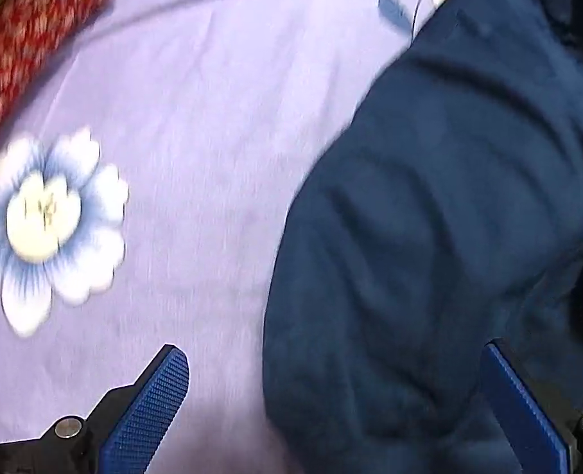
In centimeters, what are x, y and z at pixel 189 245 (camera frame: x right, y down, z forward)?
(-6.3, 0.5, 23.8)

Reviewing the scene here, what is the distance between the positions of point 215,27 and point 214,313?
0.698 ft

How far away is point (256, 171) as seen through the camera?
24.3 cm

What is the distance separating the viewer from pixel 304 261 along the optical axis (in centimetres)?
21.9

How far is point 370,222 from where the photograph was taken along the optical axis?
212 mm

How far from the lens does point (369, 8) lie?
28.7 centimetres

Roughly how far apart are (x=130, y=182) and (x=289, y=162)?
0.351 ft

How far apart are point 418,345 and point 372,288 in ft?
0.13

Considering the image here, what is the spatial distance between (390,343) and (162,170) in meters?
0.18

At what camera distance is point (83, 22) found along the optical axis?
0.909 ft

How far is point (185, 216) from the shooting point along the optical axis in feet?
0.79

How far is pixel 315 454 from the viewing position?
190mm

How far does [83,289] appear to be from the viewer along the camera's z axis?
23.0 cm

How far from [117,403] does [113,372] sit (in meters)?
0.16

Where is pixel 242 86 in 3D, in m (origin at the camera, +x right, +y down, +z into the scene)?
(-0.035, -0.103, 0.257)

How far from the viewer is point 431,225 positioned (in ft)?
0.66

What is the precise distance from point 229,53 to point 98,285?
0.606 feet

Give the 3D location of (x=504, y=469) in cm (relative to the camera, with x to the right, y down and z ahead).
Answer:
(11.7, 13.3, 17.0)
